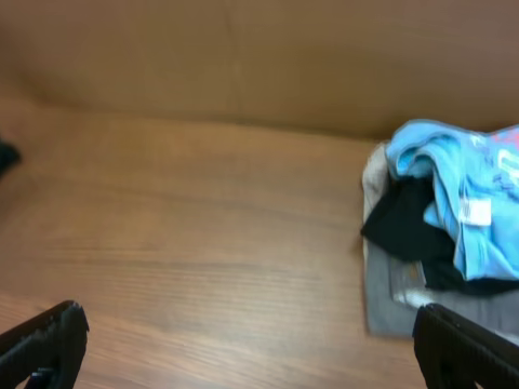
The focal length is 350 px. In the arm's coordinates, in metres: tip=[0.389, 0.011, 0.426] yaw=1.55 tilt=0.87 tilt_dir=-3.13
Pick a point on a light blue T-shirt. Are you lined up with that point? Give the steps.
Light blue T-shirt: at (496, 185)
Going straight down, the gripper lands at: (263, 350)
Offset right in the image ≈ 0.263 m
Offset up in the image ≈ 0.164 m
Image right, in the arm's axes = (cos(yaw), sin(yaw)) = (cos(1.55), sin(1.55)) = (0.021, 1.000)
Image up, in the arm's axes = (-sin(yaw), cos(yaw)) = (-1.000, 0.021)
Move = offset right × image right + offset up × image up = 0.263 × (0.021, 1.000) + 0.164 × (-1.000, 0.021) = (-0.158, 0.266) m
Target = tip + move = (0.389, 0.011) + (-0.158, 0.266) = (0.231, 0.277) m
Length of the move = √((-0.158)² + 0.266²) = 0.309 m
Lined up (within 0.02 m)? 0.309 ≥ 0.02, so no
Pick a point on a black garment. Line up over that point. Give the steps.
Black garment: at (415, 232)
Going straight down, the gripper lands at: (263, 350)
Offset right in the image ≈ 0.187 m
Offset up in the image ≈ 0.130 m
Image right, in the arm's axes = (cos(yaw), sin(yaw)) = (cos(1.55), sin(1.55)) = (0.021, 1.000)
Image up, in the arm's axes = (-sin(yaw), cos(yaw)) = (-1.000, 0.021)
Move = offset right × image right + offset up × image up = 0.187 × (0.021, 1.000) + 0.130 × (-1.000, 0.021) = (-0.126, 0.190) m
Target = tip + move = (0.389, 0.011) + (-0.126, 0.190) = (0.263, 0.201) m
Length of the move = √((-0.126)² + 0.190²) = 0.228 m
Lined up before moving (within 0.02 m)? 0.228 ≥ 0.02, so no
